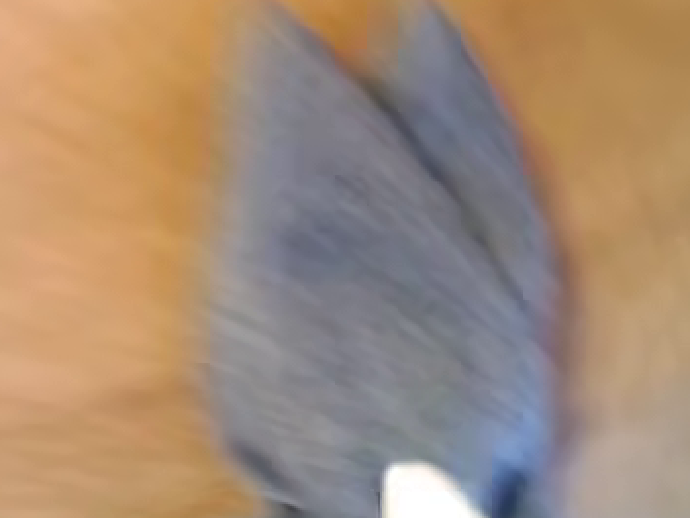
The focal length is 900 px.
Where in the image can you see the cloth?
[363,305]

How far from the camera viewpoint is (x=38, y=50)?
0.556ft

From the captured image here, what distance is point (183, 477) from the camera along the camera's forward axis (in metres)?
0.19

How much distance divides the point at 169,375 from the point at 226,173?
0.144ft

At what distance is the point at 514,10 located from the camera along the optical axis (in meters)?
0.19

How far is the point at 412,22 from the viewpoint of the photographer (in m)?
0.18

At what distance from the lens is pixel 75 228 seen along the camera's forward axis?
175 millimetres

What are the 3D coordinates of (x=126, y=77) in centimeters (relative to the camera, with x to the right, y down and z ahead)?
(-4.4, -3.6, 17.5)

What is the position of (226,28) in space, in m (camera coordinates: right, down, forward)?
(-0.024, -0.047, 0.179)

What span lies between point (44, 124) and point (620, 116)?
0.13 metres

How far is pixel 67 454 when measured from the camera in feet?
0.59

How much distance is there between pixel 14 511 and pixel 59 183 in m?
0.07

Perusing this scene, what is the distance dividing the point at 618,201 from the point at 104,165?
0.12m

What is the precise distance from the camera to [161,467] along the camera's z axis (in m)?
0.19

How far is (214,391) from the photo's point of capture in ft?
0.61
